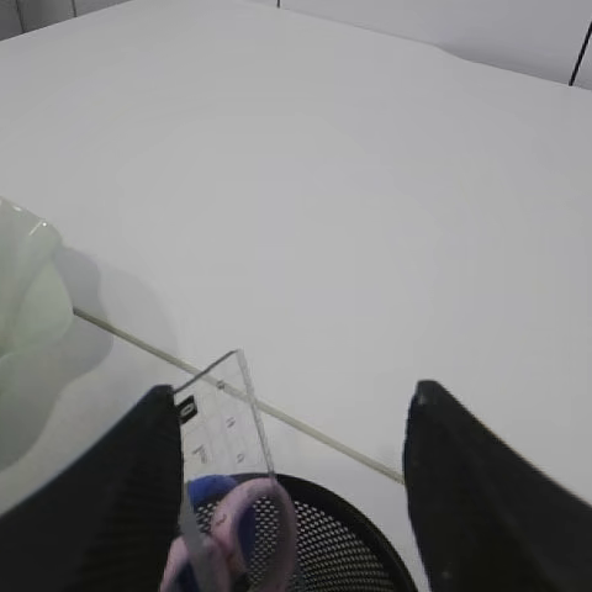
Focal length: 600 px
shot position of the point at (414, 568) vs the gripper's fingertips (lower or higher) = Lower.
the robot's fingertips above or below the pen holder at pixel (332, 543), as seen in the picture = Above.
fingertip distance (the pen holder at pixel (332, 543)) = 74 millimetres.
